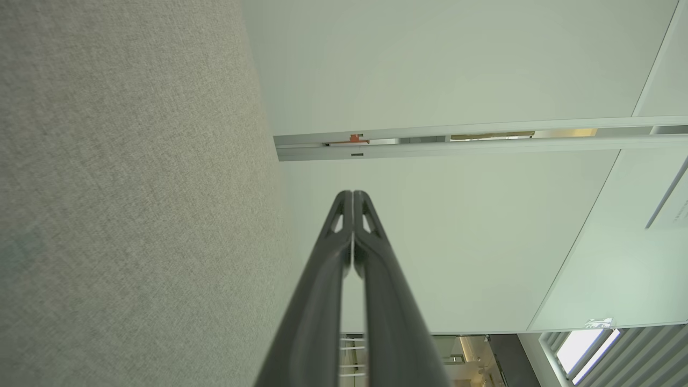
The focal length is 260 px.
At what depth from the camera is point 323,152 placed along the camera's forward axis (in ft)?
2.499

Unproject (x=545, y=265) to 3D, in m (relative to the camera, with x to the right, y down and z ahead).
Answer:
(0.733, 0.301, 0.929)

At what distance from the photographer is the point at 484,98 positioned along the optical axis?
0.656 meters

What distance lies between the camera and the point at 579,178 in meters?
0.757

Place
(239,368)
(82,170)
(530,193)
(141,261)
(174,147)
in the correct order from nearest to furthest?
1. (82,170)
2. (141,261)
3. (174,147)
4. (239,368)
5. (530,193)

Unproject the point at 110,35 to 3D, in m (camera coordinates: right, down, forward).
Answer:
(-0.138, -0.087, 0.146)

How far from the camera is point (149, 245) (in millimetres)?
169

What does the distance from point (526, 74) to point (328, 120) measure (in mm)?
502

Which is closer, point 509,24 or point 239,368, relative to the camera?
point 239,368

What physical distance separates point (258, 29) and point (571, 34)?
0.722 meters

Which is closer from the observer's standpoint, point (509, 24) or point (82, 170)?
point (82, 170)

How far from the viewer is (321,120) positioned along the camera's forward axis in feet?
2.345

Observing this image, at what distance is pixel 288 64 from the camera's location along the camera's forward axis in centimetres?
64.6

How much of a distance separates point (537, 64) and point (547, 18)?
0.323ft

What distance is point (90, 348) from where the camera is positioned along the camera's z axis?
0.130 meters

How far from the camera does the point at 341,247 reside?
0.073m

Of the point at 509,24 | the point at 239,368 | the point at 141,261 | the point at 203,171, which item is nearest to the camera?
the point at 141,261

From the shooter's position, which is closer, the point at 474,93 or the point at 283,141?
the point at 474,93

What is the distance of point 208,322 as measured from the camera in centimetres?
22.4

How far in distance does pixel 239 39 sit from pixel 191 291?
11.15 inches

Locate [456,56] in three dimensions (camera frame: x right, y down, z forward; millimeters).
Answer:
(266, -300, 613)

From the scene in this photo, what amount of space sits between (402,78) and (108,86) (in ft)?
2.005

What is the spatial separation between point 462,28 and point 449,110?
0.188 m
